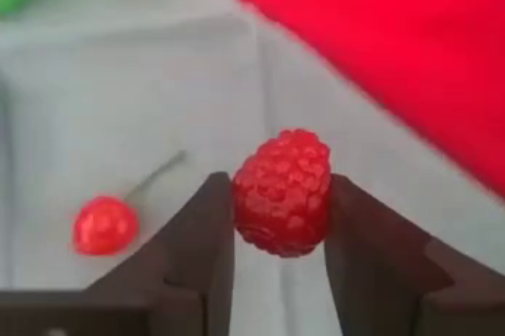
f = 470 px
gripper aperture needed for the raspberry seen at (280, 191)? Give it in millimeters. Around 20 millimeters across.
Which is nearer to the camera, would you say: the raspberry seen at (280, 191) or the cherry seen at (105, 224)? I'd say the raspberry.
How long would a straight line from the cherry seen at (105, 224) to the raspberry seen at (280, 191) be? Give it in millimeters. My estimate is 98 millimeters.
